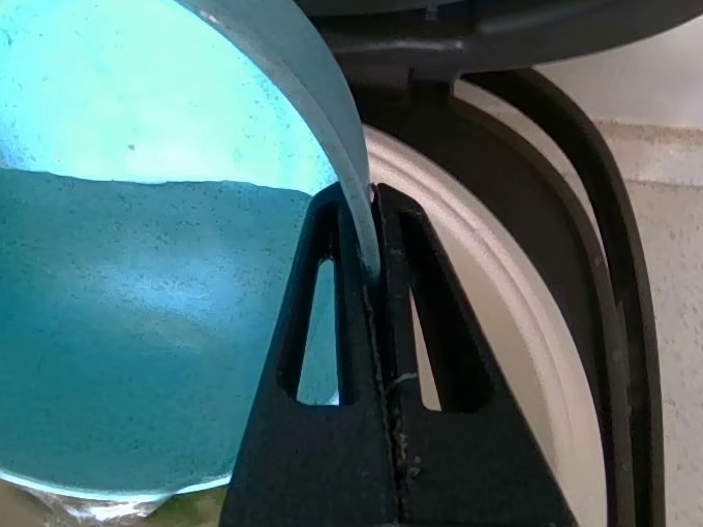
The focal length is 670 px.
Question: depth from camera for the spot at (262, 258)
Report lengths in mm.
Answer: 173 mm

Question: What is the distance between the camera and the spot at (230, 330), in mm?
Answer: 176 mm

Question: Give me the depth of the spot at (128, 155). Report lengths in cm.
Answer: 16.8 cm

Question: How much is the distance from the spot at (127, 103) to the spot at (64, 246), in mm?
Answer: 44 mm

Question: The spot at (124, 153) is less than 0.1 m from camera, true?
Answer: no

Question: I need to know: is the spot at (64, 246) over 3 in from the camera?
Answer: yes

